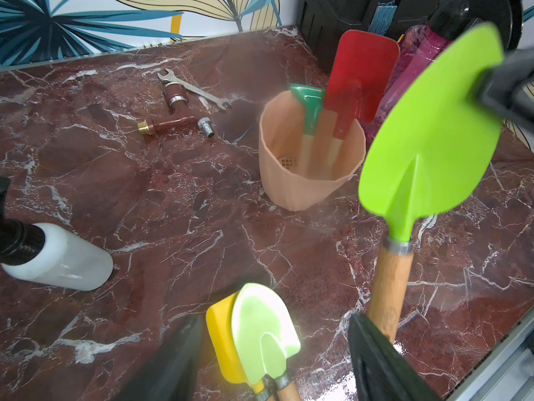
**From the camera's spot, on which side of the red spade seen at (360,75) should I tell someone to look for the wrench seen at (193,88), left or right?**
left

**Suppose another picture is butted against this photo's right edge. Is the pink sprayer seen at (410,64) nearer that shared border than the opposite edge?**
yes

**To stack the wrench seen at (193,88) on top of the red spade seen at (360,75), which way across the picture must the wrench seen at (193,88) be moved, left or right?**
right

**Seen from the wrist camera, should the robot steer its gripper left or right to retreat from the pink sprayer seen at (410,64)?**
left

